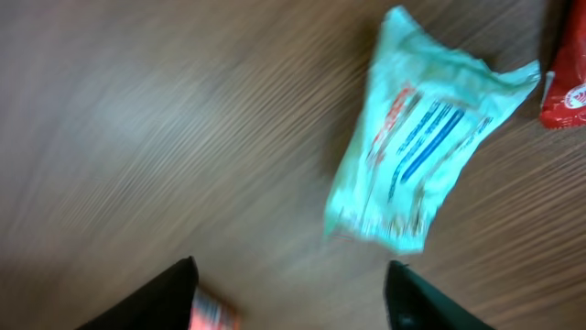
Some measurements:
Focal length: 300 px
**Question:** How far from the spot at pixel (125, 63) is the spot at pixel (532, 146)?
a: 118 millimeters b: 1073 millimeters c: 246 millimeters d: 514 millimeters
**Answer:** c

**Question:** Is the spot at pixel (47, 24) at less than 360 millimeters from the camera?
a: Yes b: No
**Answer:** a

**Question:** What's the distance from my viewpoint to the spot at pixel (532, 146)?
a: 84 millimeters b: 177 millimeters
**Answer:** b

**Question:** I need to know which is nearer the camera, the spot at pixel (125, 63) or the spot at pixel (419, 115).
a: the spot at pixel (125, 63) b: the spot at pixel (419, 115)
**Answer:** b

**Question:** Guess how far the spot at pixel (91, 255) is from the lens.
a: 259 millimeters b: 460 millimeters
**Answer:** a

